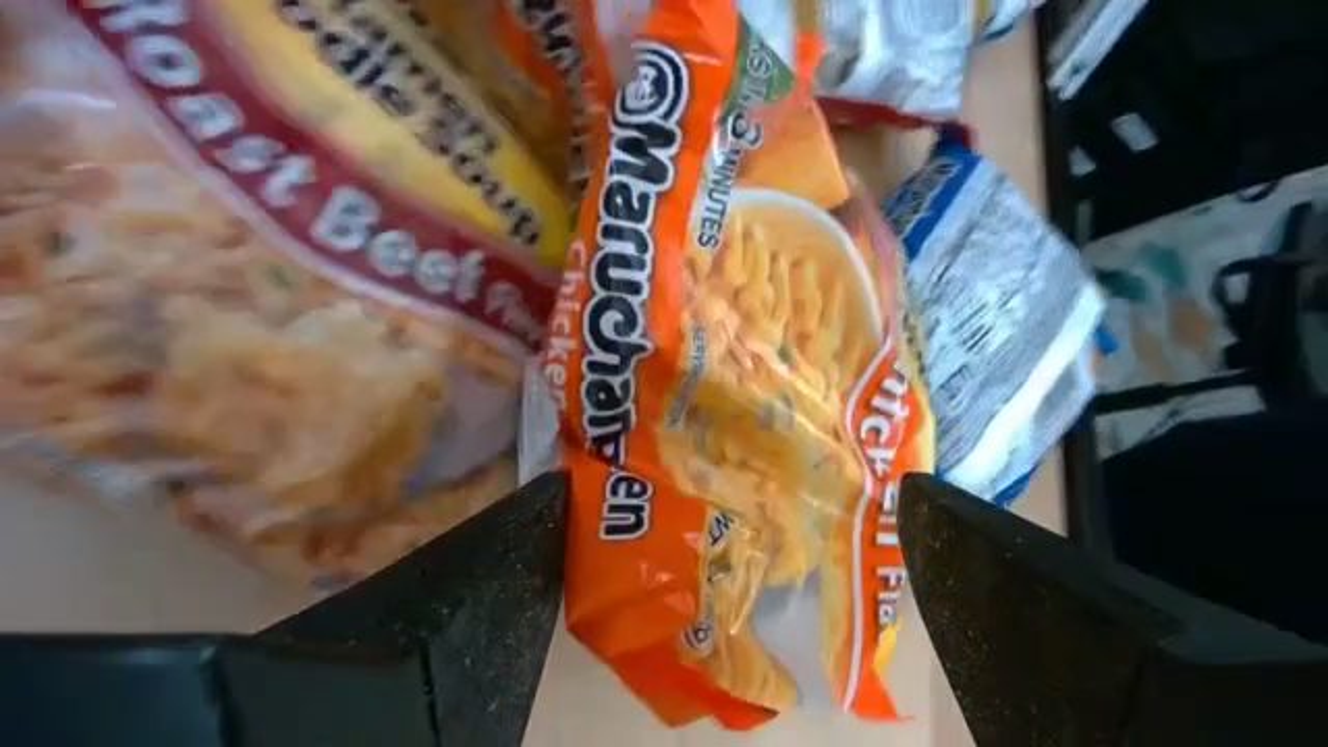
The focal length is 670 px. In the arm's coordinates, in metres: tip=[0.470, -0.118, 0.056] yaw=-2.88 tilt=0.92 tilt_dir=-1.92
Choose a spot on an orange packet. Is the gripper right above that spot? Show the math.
Orange packet: pixel (737, 395)
Where the gripper would land: (731, 497)
Error right in the picture ≈ -0.008 m
Error up in the picture ≈ 0.013 m
Picture right, in the arm's axes = (cos(yaw), sin(yaw)) = (cos(-2.88), sin(-2.88)) = (-0.966, -0.259)
Picture up, in the arm's axes = (-sin(yaw), cos(yaw)) = (0.259, -0.966)
Move = error right * picture right + error up * picture up = -0.008 * (-0.966, -0.259) + 0.013 * (0.259, -0.966) = (0.011, -0.010) m
Goal = tip + move = (0.470, -0.118) + (0.011, -0.010) = (0.481, -0.128) m
Length of the move = sqrt(0.011^2 + (-0.010)^2) = 0.015 m
Lined up (within 0.02 m)? 0.015 < 0.02, so yes
